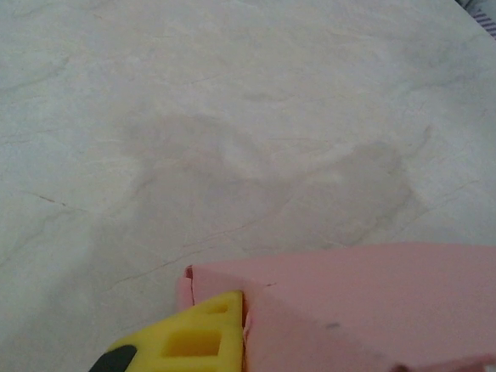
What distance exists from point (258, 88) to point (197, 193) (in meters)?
0.132

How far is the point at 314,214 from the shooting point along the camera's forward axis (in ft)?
0.833

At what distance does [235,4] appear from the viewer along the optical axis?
385 mm

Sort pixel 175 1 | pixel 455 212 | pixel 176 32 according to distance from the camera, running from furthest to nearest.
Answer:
pixel 175 1, pixel 176 32, pixel 455 212

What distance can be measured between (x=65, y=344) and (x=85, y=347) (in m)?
0.011

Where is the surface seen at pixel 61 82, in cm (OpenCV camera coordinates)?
(-15.2, -8.5, 26.8)

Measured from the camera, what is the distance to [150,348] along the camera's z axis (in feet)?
0.205

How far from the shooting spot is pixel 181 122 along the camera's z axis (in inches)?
10.75

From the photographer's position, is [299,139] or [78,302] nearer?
[78,302]

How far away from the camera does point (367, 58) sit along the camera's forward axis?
385 mm

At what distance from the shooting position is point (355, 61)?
1.232ft

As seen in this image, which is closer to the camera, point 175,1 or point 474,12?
point 175,1

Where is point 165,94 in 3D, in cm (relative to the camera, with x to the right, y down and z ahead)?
(-7.1, -7.9, 28.6)

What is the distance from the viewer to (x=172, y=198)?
234 mm

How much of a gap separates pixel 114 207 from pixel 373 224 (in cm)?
19.2

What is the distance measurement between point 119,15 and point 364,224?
0.304m

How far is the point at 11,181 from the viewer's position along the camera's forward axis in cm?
21.5
